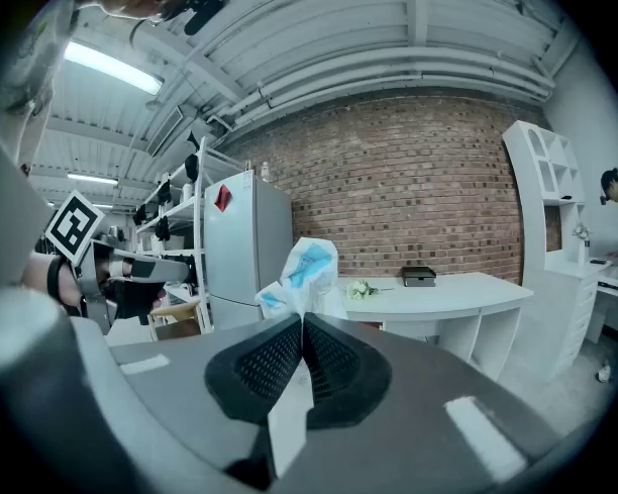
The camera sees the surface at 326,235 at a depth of 1.3 m.
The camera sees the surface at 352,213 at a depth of 1.2 m.
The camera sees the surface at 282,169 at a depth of 1.4 m.
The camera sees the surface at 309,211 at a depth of 1.4 m.
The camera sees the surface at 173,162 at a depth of 1.8 m.
